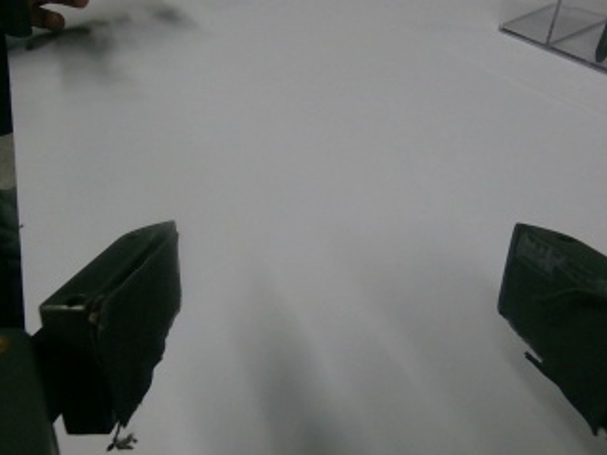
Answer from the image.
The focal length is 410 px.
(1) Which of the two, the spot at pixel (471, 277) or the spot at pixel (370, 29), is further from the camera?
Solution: The spot at pixel (370, 29) lies farther out.
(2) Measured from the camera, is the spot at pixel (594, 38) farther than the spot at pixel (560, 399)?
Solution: Yes
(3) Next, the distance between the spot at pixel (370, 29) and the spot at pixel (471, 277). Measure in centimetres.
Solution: roughly 23.4cm
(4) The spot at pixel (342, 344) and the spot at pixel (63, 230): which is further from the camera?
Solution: I think the spot at pixel (63, 230).
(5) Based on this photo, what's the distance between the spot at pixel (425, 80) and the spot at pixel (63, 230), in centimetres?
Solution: I get 22.5cm.
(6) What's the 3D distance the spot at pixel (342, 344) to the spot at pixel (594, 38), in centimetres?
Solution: Just about 23.2cm.
